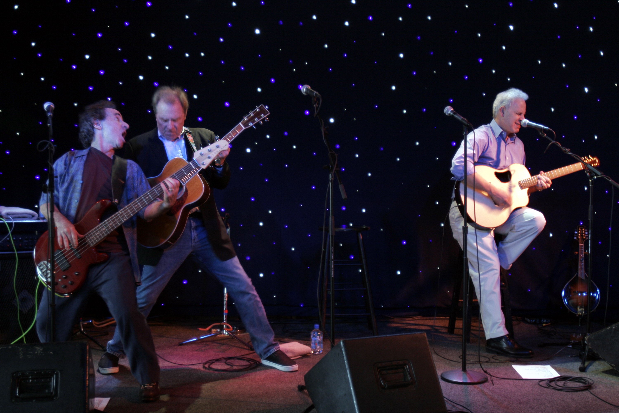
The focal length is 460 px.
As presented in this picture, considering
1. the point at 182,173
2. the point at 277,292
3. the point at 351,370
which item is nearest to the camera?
the point at 351,370

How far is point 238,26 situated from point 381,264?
2.78m

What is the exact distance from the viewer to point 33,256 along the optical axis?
2.80 metres

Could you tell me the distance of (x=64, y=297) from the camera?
2.38 meters

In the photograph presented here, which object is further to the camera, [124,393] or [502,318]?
[502,318]

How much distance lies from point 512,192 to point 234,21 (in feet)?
10.1

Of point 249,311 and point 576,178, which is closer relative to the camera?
point 249,311

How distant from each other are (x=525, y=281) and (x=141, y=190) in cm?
378

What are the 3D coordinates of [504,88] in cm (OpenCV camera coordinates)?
(196, -118, 464)

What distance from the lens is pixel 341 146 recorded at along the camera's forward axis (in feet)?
15.1

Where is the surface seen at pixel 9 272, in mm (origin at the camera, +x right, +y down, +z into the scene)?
(-2120, 467, 3262)

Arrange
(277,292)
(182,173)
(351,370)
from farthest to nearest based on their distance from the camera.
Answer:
(277,292) → (182,173) → (351,370)

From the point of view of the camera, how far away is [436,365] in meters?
3.09

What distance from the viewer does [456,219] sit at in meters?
3.80

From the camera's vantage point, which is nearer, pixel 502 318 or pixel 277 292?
pixel 502 318

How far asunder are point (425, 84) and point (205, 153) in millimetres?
2640

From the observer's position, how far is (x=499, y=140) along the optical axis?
378cm

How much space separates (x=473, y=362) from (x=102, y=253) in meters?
2.50

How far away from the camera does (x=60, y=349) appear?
6.11 ft

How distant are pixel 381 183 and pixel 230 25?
86.1 inches

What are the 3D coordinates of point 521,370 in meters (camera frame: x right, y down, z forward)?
(1.36, 1.05, 2.97)

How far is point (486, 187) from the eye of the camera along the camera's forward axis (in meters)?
3.56

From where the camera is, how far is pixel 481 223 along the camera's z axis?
3.58 m
